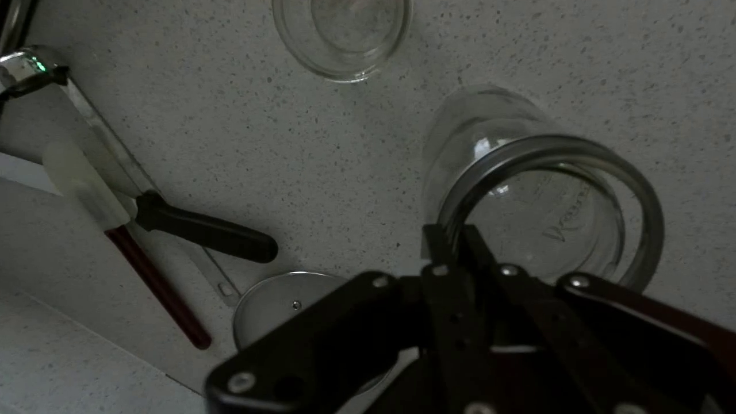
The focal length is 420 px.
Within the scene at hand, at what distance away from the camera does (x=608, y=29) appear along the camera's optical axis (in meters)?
0.296

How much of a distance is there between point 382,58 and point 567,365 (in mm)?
268

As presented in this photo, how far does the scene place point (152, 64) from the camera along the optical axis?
1.113 ft

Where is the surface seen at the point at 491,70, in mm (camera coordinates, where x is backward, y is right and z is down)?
(-315, 90, -103)

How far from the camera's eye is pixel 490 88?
1.051 feet

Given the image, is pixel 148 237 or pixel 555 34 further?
pixel 148 237

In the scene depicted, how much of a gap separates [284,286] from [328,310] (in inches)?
12.60

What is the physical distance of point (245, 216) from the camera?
39.1cm

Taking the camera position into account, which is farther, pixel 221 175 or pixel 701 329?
pixel 221 175

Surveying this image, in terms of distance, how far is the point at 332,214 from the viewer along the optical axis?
382 mm

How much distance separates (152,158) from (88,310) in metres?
0.216

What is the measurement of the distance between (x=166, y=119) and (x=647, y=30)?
375 millimetres

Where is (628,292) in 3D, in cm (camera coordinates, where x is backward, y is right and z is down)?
(-11.6, 7.1, 2.3)

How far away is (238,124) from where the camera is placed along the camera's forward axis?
0.354 meters

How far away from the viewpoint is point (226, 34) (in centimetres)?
32.4

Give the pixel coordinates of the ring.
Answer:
(551, 147)

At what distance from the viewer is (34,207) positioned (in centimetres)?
41.3

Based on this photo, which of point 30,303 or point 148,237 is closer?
point 148,237
